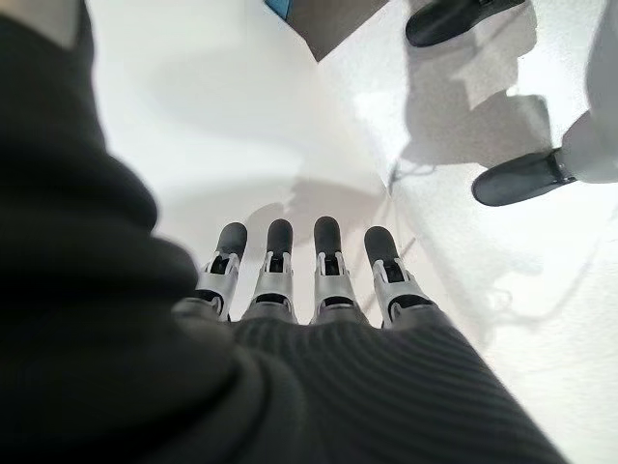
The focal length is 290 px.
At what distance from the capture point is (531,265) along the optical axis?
442 mm

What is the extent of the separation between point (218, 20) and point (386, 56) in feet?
1.185

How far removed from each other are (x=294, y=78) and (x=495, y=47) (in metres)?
0.328

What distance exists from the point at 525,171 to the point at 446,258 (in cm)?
17.3

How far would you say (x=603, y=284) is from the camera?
1.315 ft

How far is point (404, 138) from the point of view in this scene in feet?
1.690

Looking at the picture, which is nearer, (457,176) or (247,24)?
(247,24)

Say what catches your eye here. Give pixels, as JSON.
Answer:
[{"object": "white floor", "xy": [242, 116]}]

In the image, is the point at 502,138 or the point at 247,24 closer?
the point at 247,24

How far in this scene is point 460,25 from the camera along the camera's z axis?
1.380ft

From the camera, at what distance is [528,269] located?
445mm

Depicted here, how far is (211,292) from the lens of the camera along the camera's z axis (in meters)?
0.092

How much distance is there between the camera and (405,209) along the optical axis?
0.528 m

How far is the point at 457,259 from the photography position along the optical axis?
0.492 metres

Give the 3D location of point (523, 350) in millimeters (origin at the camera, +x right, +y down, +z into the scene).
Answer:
(383, 189, 454)

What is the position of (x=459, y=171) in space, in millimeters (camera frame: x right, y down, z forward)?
(292, -102, 480)

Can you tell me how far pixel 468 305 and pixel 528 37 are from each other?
16.58 inches
